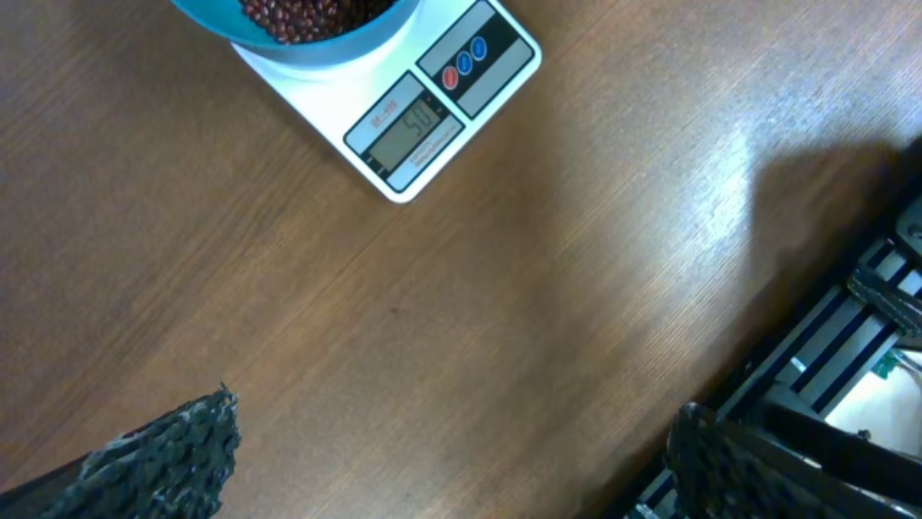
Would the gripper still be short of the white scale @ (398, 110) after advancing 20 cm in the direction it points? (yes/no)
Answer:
Yes.
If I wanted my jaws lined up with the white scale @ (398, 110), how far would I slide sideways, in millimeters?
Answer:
Left by 44 mm.
